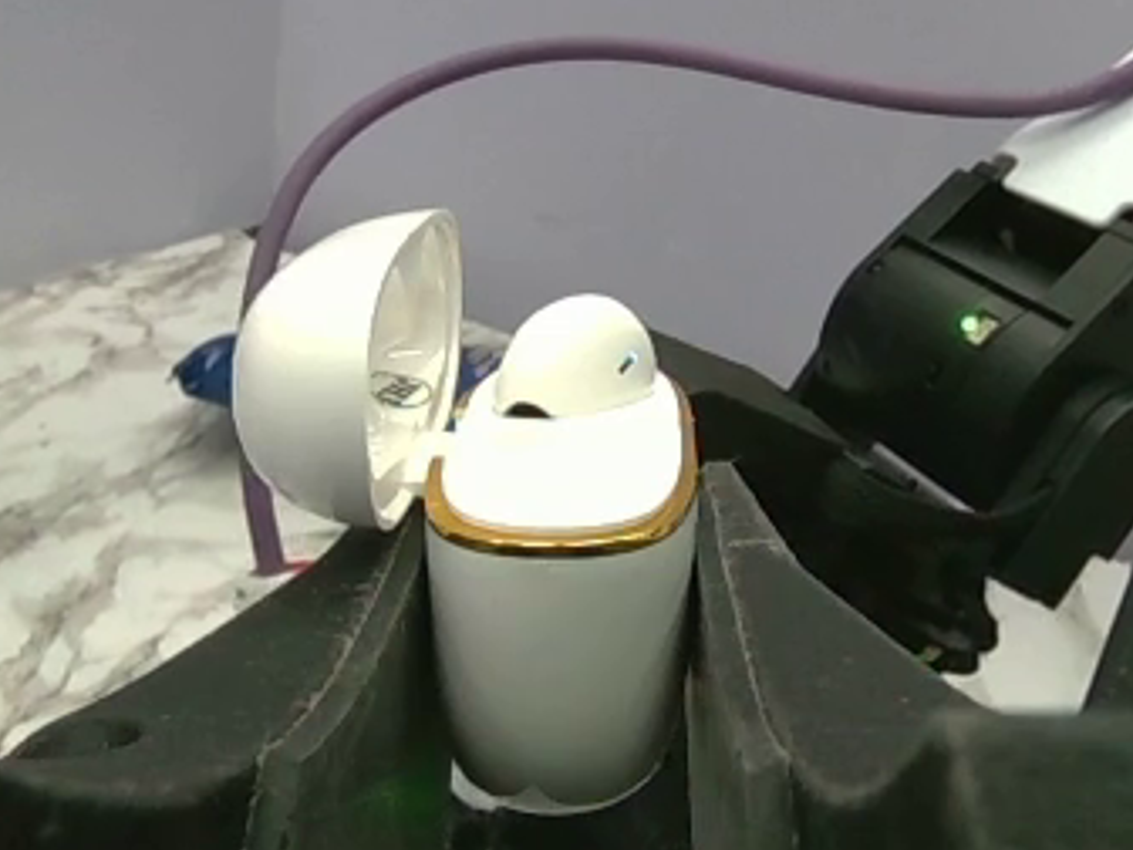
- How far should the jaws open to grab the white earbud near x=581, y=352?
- 0.6 inches
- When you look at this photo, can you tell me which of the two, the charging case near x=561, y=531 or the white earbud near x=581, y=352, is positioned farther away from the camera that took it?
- The white earbud
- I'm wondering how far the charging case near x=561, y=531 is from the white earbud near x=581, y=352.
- 1.0 inches
